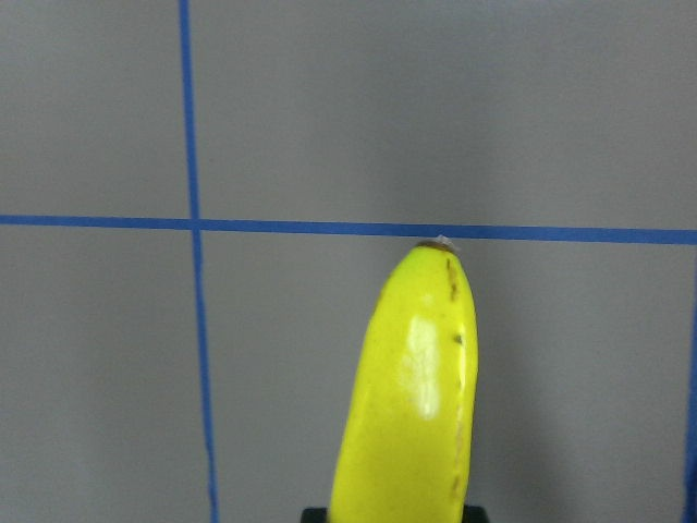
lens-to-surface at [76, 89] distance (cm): 48.3
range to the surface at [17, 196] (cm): 52.6
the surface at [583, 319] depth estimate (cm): 37.1
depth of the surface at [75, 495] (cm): 56.2
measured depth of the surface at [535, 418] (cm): 39.2
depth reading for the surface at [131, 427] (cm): 52.2
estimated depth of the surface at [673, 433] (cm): 36.2
